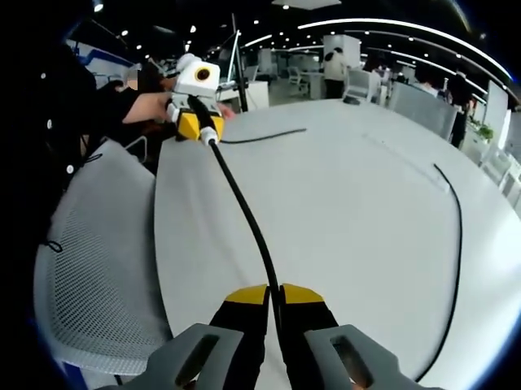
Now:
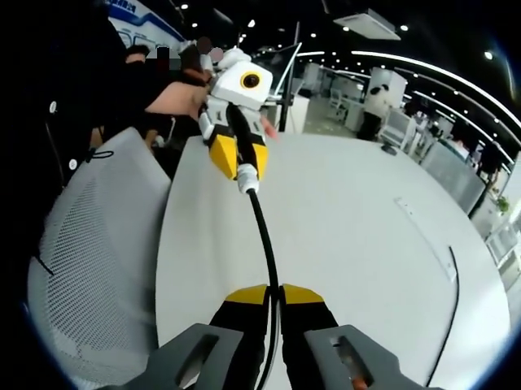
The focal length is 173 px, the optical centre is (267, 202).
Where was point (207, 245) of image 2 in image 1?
[196, 209]
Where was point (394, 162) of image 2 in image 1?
[359, 110]
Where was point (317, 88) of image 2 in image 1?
[275, 71]
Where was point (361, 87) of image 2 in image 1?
[317, 58]
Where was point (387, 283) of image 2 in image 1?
[375, 199]
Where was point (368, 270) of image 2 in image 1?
[350, 191]
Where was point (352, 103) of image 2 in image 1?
[311, 75]
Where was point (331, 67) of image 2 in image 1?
[283, 47]
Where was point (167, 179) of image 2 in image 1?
[151, 175]
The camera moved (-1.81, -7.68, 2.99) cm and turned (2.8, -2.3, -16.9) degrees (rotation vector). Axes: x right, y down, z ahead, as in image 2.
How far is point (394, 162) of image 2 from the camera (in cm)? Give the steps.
Same point in image 1: (359, 110)
Lens distortion: too large to triangulate
Estimated depth ≈ 63.2 cm
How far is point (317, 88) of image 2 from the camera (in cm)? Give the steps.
Same point in image 1: (275, 71)
Lens distortion: too large to triangulate
Estimated depth ≈ 422.0 cm
